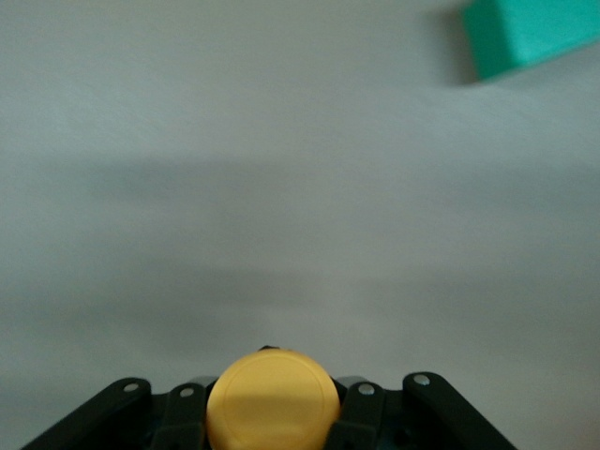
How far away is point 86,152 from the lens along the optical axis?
0.27 m

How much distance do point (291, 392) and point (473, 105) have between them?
8.66 inches

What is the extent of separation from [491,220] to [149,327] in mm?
273

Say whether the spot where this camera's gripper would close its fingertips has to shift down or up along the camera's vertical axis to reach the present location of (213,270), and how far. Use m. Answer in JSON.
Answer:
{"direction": "up", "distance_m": 0.026}

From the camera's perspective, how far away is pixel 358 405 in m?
0.10

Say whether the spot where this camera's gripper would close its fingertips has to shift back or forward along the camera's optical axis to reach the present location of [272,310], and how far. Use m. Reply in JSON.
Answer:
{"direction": "forward", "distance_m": 0.117}

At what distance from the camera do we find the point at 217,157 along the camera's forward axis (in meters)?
0.26

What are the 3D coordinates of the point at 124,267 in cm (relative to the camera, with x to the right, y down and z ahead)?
(-13.9, 3.2, 28.2)

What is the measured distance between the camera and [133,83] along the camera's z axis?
0.827ft

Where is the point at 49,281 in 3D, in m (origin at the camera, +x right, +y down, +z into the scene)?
(-0.204, 0.044, 0.289)

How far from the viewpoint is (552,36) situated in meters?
0.19

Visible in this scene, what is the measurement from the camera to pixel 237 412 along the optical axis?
0.315 ft

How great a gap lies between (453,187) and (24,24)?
0.32 m

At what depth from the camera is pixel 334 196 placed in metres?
0.26

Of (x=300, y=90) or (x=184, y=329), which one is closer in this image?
(x=300, y=90)

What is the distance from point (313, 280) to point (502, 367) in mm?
161

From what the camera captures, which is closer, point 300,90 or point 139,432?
point 139,432

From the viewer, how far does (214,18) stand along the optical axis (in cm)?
23.9

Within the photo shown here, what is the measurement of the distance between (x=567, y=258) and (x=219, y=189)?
254 mm

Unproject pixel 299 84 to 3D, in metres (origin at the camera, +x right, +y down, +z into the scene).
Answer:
(-0.002, -0.096, 0.245)

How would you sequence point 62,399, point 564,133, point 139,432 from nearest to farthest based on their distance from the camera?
1. point 139,432
2. point 564,133
3. point 62,399

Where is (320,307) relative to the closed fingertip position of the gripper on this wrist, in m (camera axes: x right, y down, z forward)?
(0.024, 0.002, 0.114)

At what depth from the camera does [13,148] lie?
267 mm

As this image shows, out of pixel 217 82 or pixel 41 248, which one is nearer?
pixel 217 82

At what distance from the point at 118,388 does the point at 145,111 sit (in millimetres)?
208

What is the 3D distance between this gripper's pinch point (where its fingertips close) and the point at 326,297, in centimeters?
11.6

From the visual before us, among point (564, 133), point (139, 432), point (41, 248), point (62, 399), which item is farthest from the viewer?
point (62, 399)
